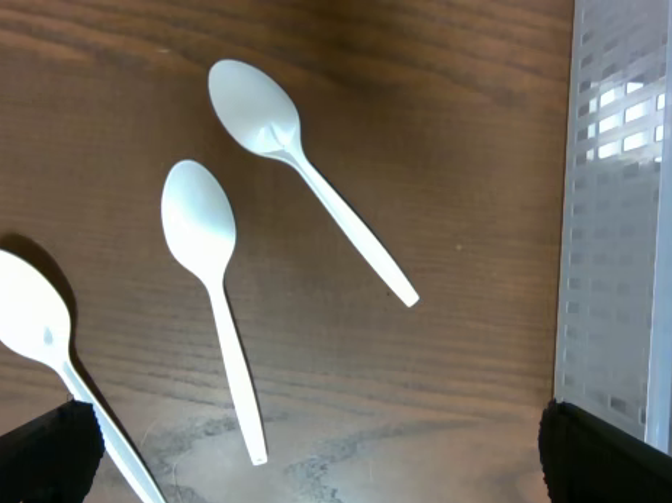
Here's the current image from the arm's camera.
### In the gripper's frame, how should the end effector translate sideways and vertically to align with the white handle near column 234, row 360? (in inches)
Left: 1.7 in, down: 3.5 in

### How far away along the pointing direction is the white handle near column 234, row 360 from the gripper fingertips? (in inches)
Approximately 5.3 in

